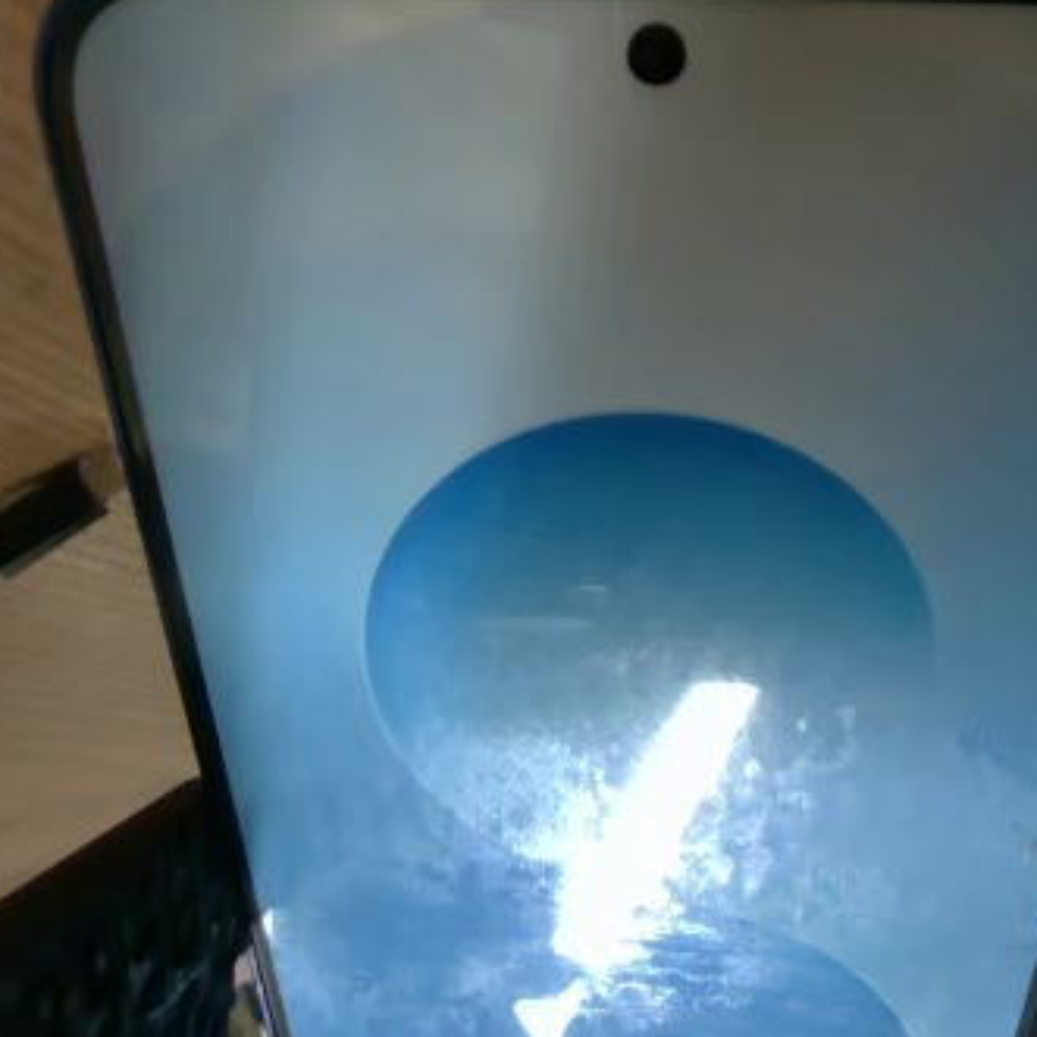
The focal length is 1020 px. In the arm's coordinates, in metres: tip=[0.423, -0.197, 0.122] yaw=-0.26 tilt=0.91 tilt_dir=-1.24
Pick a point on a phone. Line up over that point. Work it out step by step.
Phone: pixel (672, 286)
Going straight down, the gripper lands at: (653, 840)
Error right in the picture ≈ 0.019 m
Error up in the picture ≈ 0.043 m
Picture right, in the arm's axes = (cos(yaw), sin(yaw)) = (cos(-0.26), sin(-0.26)) = (0.966, -0.257)
Picture up, in the arm's axes = (-sin(yaw), cos(yaw)) = (0.257, 0.966)
Move = error right × picture right + error up × picture up = 0.019 × (0.966, -0.257) + 0.043 × (0.257, 0.966) = (0.029, 0.037) m
Goal = tip + move = (0.423, -0.197) + (0.029, 0.037) = (0.452, -0.160) m
Length of the move = √(0.029² + 0.037²) = 0.047 m
Already lined up (within 0.02 m)? 0.047 ≥ 0.02, so no
